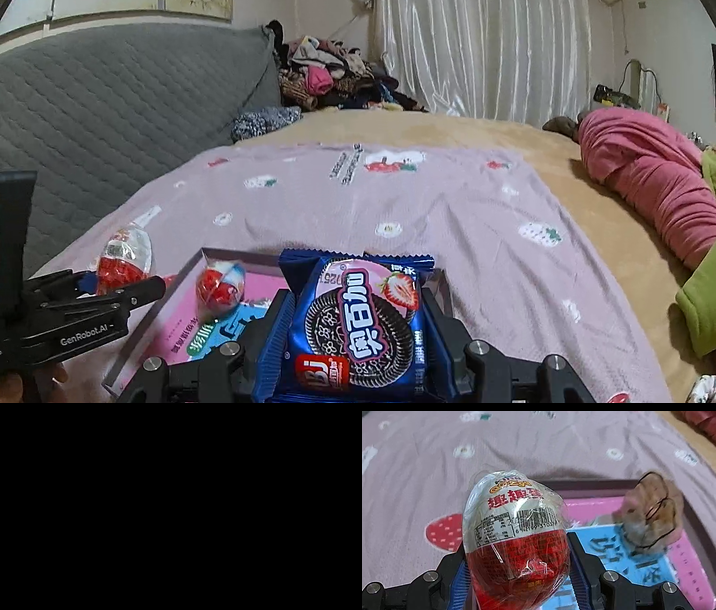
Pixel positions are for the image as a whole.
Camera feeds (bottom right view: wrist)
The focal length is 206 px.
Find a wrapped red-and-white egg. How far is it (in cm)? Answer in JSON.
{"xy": [515, 545], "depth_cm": 8.1}
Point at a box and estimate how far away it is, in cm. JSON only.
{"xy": [692, 514], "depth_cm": 22.8}
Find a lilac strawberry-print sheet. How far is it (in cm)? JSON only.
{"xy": [427, 455], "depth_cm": 32.2}
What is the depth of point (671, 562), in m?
0.20
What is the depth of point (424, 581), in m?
0.07
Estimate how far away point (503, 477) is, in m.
0.10
